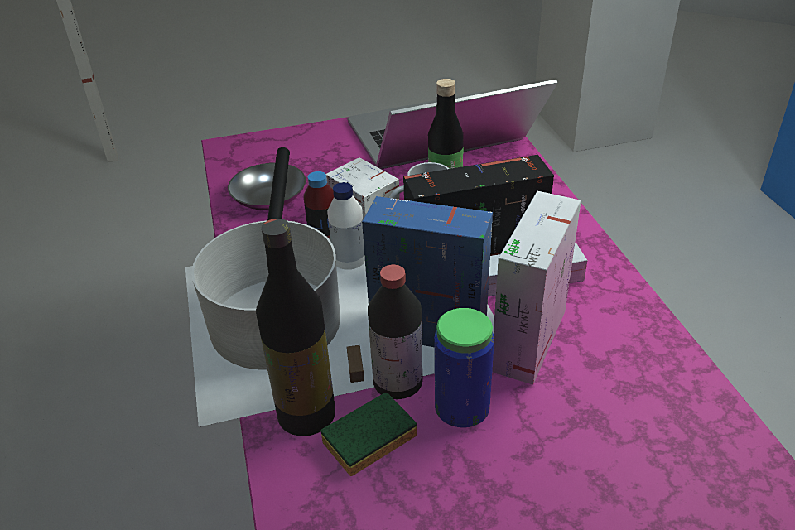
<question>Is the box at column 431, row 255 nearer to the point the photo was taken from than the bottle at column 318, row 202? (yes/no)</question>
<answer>Yes.</answer>
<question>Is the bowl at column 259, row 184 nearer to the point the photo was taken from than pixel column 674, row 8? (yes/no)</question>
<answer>Yes.</answer>
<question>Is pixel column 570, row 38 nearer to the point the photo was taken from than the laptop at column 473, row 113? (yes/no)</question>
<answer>No.</answer>
